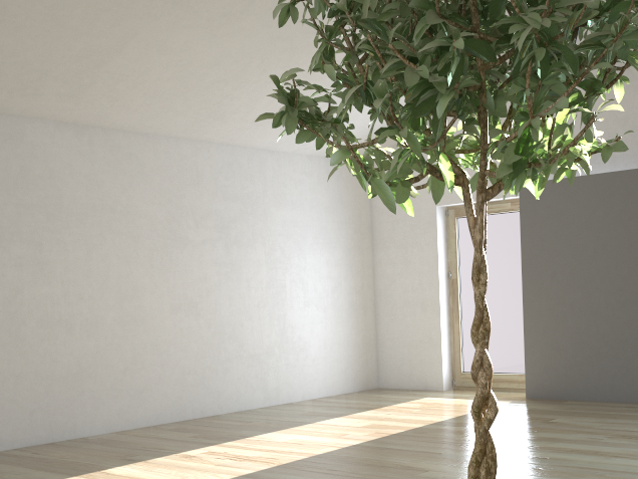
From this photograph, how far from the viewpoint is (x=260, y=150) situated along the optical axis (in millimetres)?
9771

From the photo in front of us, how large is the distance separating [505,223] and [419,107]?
8612 millimetres

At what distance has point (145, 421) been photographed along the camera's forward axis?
27.6 feet

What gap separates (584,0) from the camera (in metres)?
1.50

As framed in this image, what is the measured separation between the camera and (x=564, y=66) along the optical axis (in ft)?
5.10

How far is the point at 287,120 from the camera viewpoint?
179 cm

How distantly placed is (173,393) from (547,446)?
390 centimetres

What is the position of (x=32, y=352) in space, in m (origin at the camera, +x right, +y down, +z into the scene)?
(-2.42, 0.97, 7.65)

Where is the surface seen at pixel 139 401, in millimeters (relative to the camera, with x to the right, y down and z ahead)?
(-1683, 1520, 8370)

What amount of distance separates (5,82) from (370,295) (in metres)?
5.11

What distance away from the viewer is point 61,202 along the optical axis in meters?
7.99

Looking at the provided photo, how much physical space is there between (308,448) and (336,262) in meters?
4.05

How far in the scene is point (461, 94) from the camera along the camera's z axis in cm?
159

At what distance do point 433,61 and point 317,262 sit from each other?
8.62 meters

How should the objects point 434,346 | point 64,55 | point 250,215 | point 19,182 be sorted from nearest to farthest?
point 64,55
point 19,182
point 250,215
point 434,346

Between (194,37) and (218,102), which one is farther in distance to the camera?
(218,102)

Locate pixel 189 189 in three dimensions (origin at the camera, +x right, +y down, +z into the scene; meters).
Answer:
(-1.28, -0.48, 9.02)

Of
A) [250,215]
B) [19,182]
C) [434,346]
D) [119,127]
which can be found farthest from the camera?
[434,346]

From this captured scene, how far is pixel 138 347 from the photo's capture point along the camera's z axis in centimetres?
842

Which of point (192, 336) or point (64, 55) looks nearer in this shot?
point (64, 55)

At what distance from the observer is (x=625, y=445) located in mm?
6120

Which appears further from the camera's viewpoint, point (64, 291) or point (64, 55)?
point (64, 291)

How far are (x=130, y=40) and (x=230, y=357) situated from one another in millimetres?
3406
